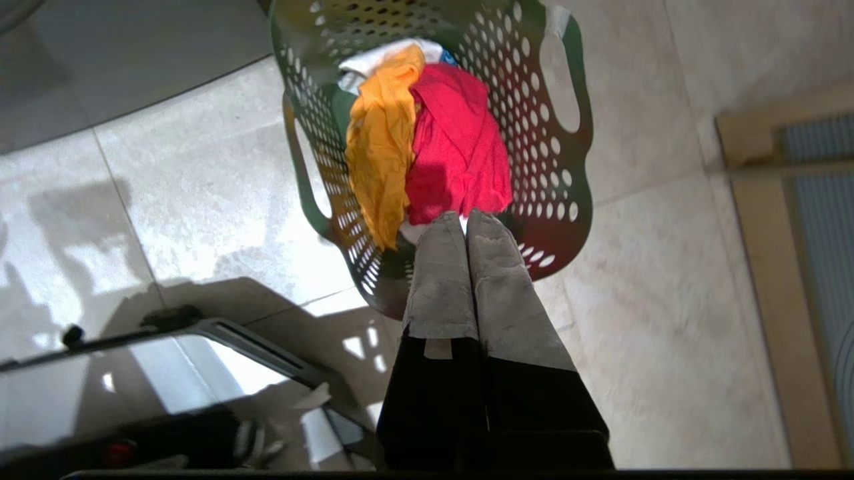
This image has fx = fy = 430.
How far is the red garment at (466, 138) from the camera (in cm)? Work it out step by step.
True size ≈ 12.6 cm
Opposite edges: (412, 145), (499, 135)
Size in the image = √((499 − 412)² + (145 − 135)²) = 88 px
Distance from the camera = focal length × true size / size in the image = 430 × 12.6 / 88 = 61.6 cm
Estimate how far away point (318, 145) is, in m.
0.503
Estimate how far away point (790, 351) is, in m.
0.791
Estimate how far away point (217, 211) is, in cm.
72.1
